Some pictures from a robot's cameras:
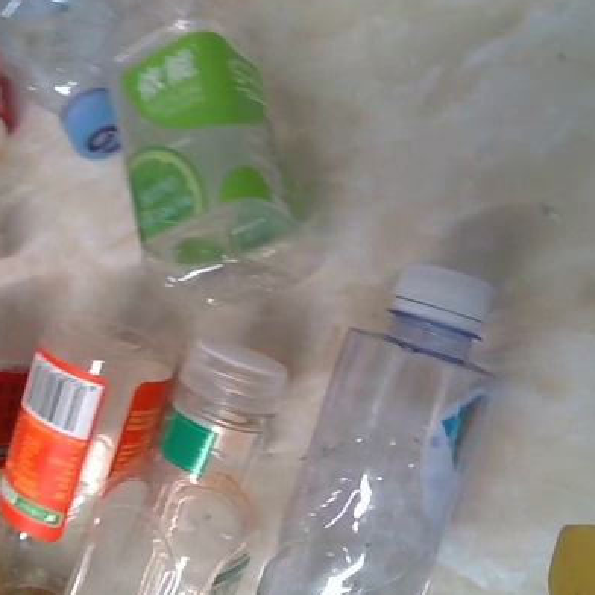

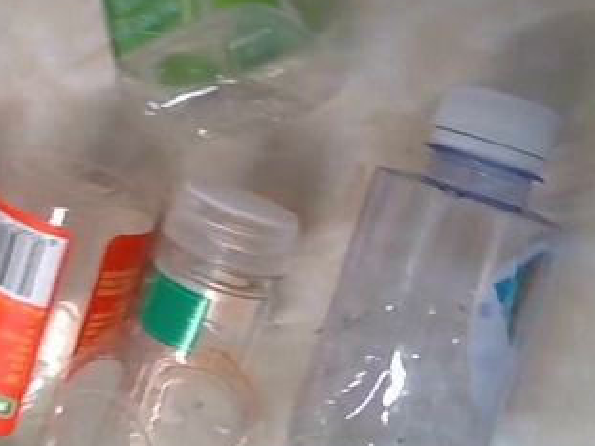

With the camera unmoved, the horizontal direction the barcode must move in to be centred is right.
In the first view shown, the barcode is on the left.
